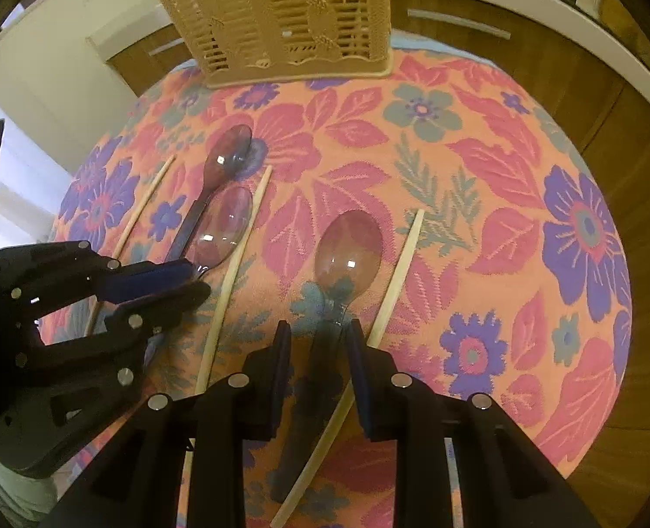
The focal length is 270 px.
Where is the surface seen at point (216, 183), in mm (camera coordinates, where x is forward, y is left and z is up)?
(163, 73, 54)

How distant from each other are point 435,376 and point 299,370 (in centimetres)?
6.7

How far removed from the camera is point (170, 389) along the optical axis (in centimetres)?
12.9

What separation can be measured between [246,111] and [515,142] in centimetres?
21.5

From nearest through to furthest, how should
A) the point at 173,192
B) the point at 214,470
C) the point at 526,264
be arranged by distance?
the point at 214,470 → the point at 526,264 → the point at 173,192

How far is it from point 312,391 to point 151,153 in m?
0.240

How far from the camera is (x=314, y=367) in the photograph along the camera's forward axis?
0.124 metres

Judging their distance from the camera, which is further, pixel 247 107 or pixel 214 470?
pixel 247 107

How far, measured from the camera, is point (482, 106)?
16.1cm

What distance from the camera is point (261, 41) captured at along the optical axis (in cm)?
15.8

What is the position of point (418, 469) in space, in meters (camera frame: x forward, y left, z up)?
(0.045, -0.022, -0.047)

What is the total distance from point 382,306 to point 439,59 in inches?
9.54

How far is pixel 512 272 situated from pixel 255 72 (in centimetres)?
25.6

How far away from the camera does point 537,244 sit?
124 millimetres

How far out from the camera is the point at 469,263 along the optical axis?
128mm

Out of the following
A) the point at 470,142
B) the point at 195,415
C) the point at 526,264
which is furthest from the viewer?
the point at 470,142

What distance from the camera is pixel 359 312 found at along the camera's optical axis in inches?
5.09

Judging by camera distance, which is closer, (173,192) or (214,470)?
(214,470)

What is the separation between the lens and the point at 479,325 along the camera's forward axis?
4.63 inches

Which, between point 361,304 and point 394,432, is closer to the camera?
point 394,432

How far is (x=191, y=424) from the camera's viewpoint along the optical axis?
6.1 centimetres

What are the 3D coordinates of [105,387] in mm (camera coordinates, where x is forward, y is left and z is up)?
(65, 81, -45)

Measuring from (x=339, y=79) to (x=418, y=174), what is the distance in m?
0.119
